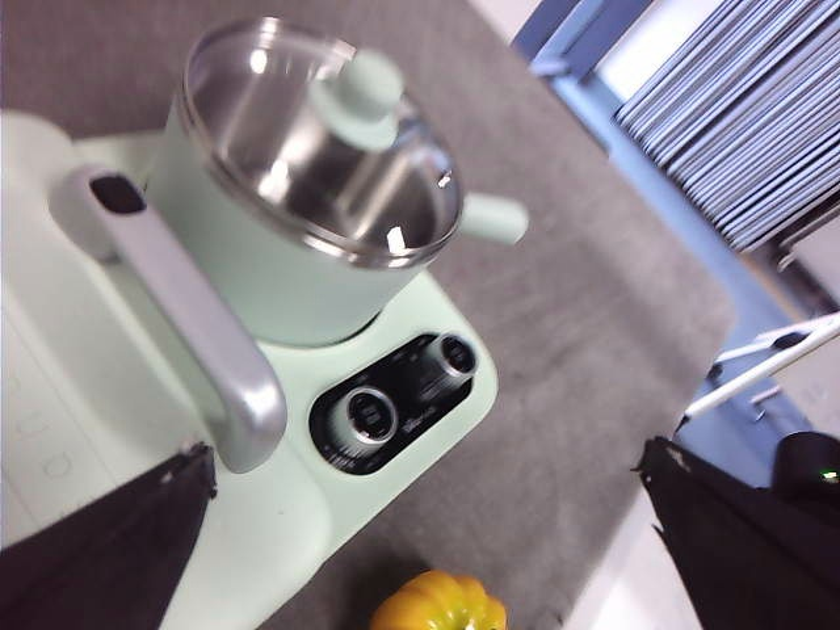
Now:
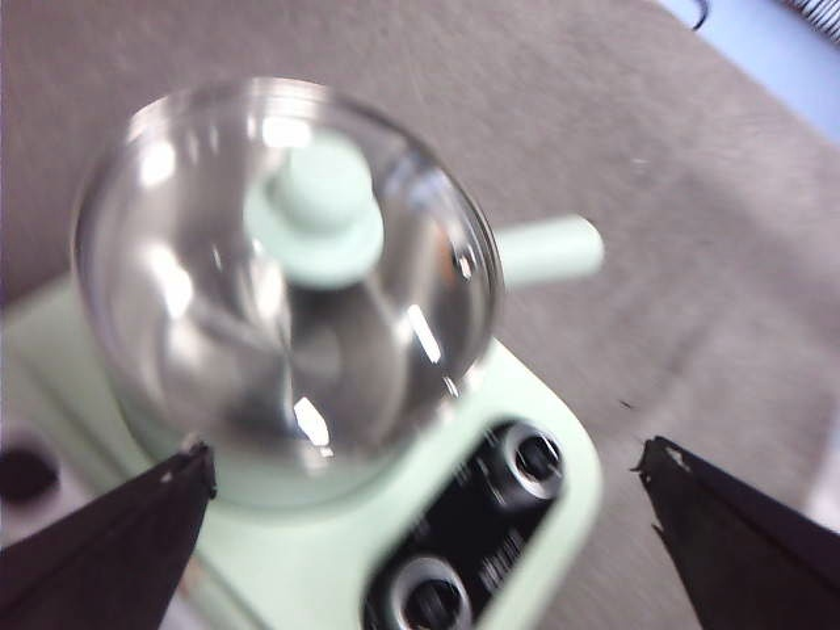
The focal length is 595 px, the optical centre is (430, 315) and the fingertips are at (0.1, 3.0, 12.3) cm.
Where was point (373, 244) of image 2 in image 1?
[386, 141]
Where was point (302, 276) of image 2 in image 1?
[338, 130]
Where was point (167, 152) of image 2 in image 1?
[263, 57]
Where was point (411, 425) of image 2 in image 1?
[375, 257]
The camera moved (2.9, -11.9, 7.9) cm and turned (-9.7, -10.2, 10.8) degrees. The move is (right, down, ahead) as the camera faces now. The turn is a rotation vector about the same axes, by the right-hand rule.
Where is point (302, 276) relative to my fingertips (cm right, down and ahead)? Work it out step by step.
Match in image 1: (338, 130)
Lens distortion: small
With the camera's turn undone = (338, 130) rotated by (9.7, 10.2, -10.8) degrees = (397, 29)
Disparity in y = 29 - 276 = -247 px
Pixels from centre = 29 - 315 = -286 px
Depth = (focal length * move down - pixels from centre * move ahead) / disparity = (595 * (-11.9) - (-286) * 7.9) / (-247) = (-7080.5 - (-2259.4)) / (-247) = -4821.1 / (-247) = 19.5 cm
Right of the camera = (x - centre x) * depth / focal length = (302 - 430) * 19.5 / 595 = -4.2 cm
Down from the camera = (y - centre y) * depth / focal length = (276 - 315) * 19.5 / 595 = -1.3 cm
Offset = (right, down, depth) - fingertips = (-4.2, -1.3, 19.5) - (0.1, 3.0, 12.3) = (-4.3, -4.3, 7.2) cm
If I closed now, would that point be between the fingertips? no
